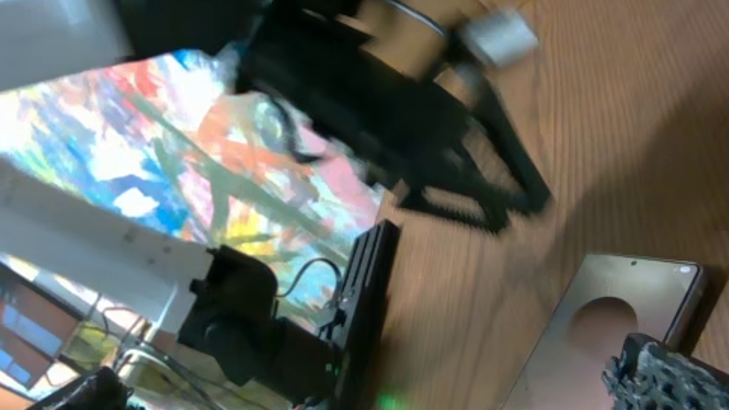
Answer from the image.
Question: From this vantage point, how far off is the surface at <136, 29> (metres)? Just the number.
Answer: 0.260

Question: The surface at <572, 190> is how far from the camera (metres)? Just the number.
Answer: 0.379

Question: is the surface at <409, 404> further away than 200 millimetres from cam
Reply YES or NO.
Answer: YES

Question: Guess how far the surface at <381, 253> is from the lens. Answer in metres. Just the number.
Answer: 0.544

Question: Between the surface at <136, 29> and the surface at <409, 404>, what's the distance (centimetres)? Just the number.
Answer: 31.7

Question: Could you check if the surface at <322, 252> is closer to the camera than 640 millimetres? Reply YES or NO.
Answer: NO

